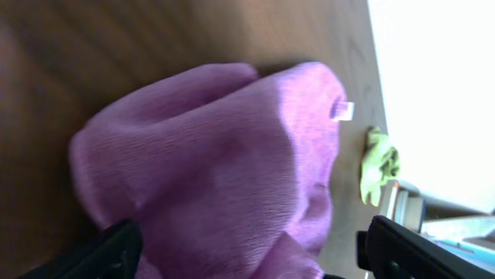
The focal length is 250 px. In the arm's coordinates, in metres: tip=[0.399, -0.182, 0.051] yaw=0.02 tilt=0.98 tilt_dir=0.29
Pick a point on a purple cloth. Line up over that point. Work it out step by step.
Purple cloth: pixel (203, 156)
Going straight down, the gripper lands at: (188, 204)
Offset right in the image ≈ 0.010 m
Offset up in the image ≈ 0.020 m
Image right, in the arm's axes = (cos(yaw), sin(yaw)) = (cos(0.02), sin(0.02)) = (1.000, 0.020)
Image up, in the arm's axes = (-sin(yaw), cos(yaw)) = (-0.020, 1.000)
Move = offset right × image right + offset up × image up = 0.010 × (1.000, 0.020) + 0.020 × (-0.020, 1.000) = (0.010, 0.020) m
New position = tip + move = (0.399, -0.182) + (0.010, 0.020) = (0.409, -0.162) m
Length of the move = √(0.010² + 0.020²) = 0.022 m
Lined up already (within 0.02 m)? 0.022 ≥ 0.02, so no
